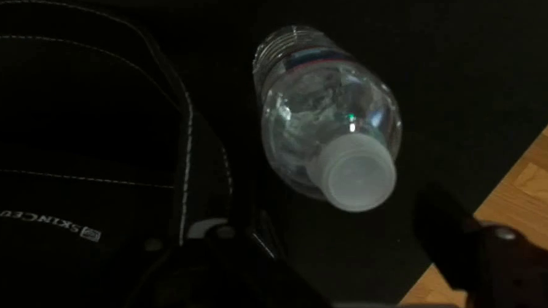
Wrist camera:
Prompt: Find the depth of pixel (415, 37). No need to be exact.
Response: It's about 34 centimetres away.

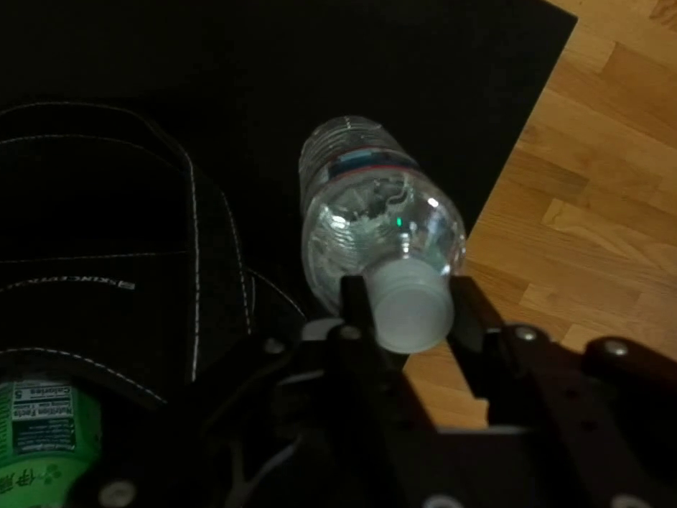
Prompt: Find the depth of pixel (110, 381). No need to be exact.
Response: It's about 26 centimetres away.

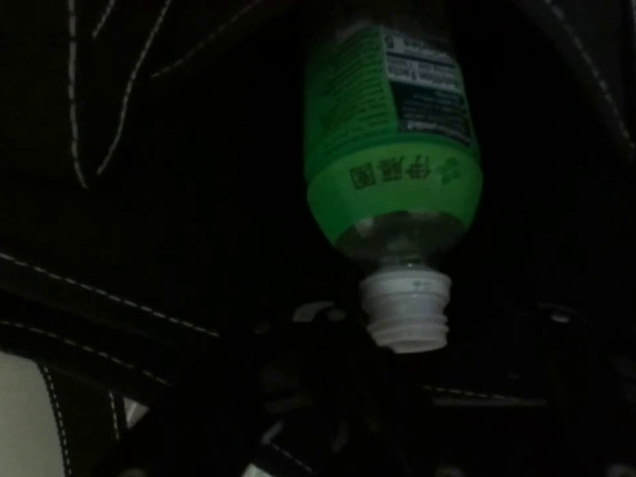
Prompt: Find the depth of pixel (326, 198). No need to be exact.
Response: It's about 15 centimetres away.

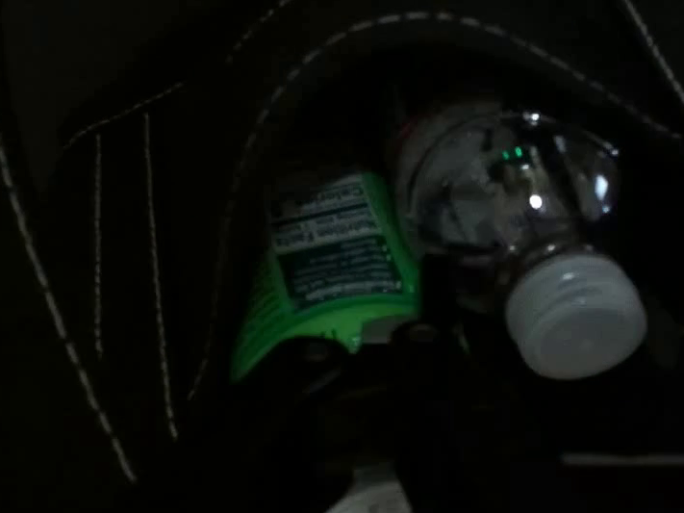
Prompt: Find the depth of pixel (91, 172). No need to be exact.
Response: It's about 31 centimetres away.

